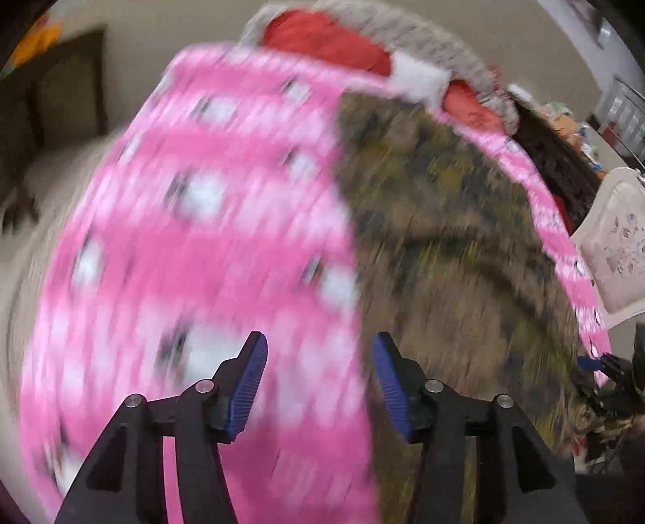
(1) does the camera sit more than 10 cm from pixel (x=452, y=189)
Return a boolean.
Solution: True
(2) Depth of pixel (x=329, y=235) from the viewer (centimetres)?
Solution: Its depth is about 20.8 cm.
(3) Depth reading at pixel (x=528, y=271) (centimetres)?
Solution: Maybe 27.9 cm.
